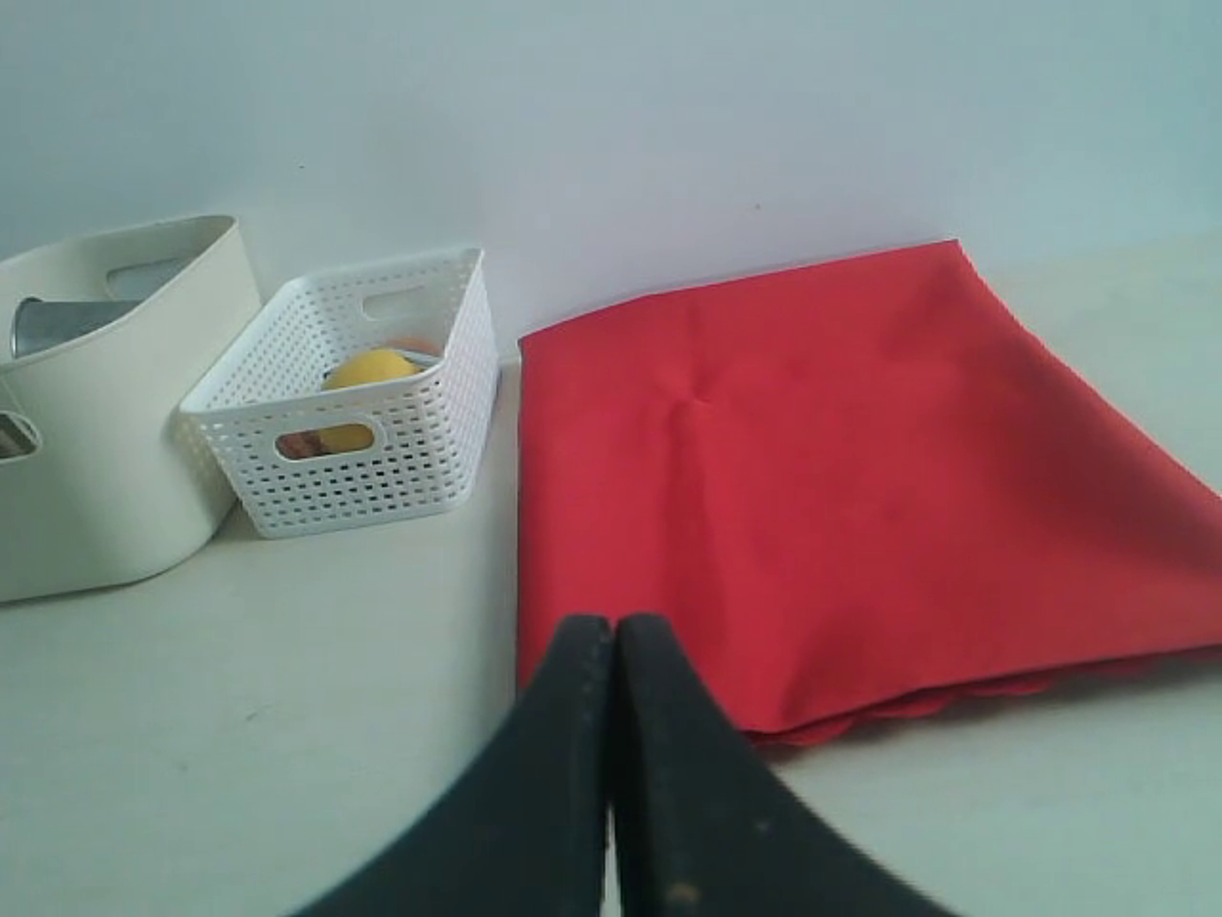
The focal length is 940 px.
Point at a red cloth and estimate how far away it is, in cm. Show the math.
Pixel: (881, 511)
Edges: (521, 558), (1148, 440)
Size in pixels = √((1148 - 521)² + (558 - 440)²) = 638 px
Actual size ≈ 29.9 cm
Depth = focal length × actual size / size in pixels = 940 × 29.9 / 638 = 44.1 cm
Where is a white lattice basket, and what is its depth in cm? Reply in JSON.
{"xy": [426, 419], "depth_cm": 50.6}
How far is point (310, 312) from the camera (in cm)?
68.5
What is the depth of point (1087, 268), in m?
0.67
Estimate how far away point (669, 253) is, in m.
0.69
